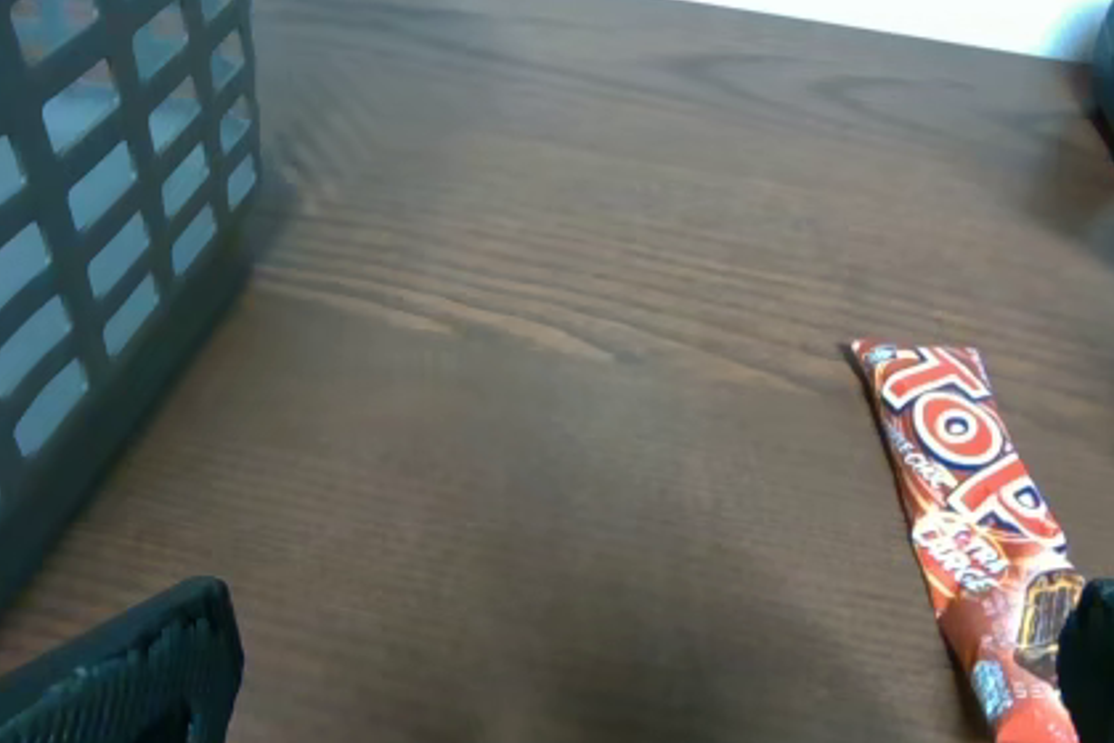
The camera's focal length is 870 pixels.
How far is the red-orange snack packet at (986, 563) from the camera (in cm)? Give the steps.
Actual size ≈ 4.1 cm
Endpoints: (928, 583), (1061, 539)
Size in the image = √((1061 − 928)² + (583 − 539)²) = 140 px
Depth = focal length × actual size ÷ size in the image = 870 × 4.1 ÷ 140 = 25.5 cm
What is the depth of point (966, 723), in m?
0.23
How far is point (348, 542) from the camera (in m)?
0.26
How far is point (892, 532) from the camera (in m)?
0.28
